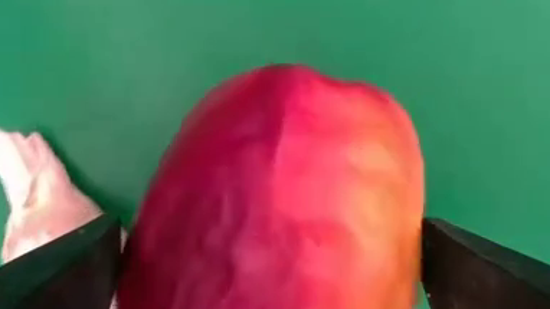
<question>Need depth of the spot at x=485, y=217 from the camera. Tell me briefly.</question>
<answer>The z-distance from the camera to the spot at x=485, y=217 is 16.2 centimetres.</answer>
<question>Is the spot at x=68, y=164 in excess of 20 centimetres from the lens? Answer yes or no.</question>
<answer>no</answer>
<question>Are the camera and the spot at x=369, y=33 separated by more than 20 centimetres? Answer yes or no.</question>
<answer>no</answer>
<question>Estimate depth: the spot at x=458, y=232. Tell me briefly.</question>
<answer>The spot at x=458, y=232 appears at a camera distance of 9.7 centimetres.</answer>
